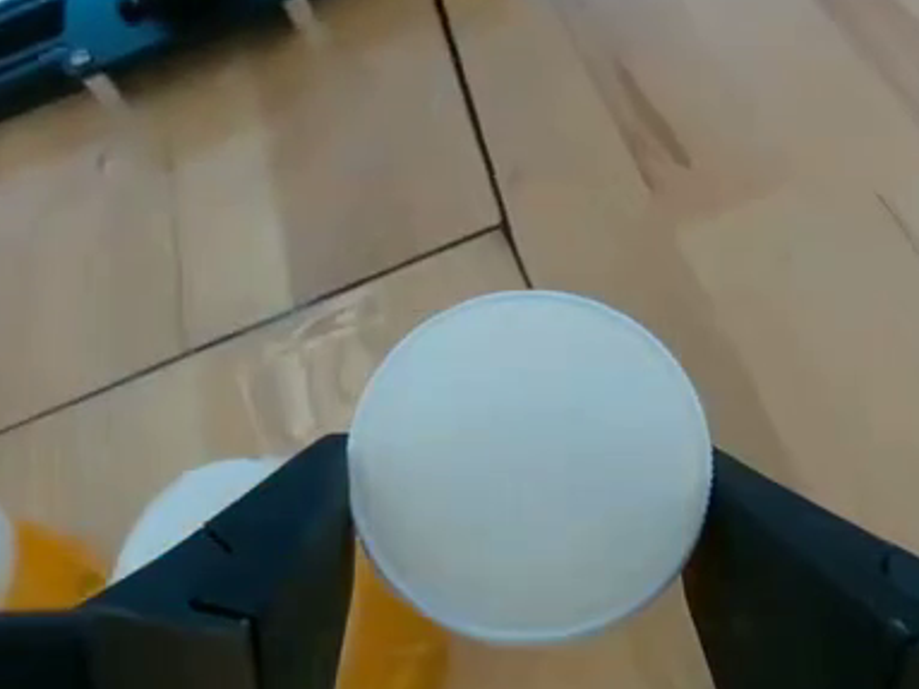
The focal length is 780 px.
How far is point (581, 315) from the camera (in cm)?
10.3
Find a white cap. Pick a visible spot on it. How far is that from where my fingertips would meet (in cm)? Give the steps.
Where the fingertips would meet: pixel (530, 481), depth ≈ 11.0 cm
White cap: pixel (529, 433), depth ≈ 9.9 cm
Forward = object depth − fingertip depth = 9.9 − 11.0 = -1.1 cm
Right of the fingertips ≈ -0.1 cm
Down from the fingertips ≈ -0.8 cm
Straight-line distance = √(forward² + right² + down²) = √((-1.1)² + (-0.1)² + (-0.8)²) = 1.4 cm
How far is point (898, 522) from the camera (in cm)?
21.3
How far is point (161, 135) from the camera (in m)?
0.374
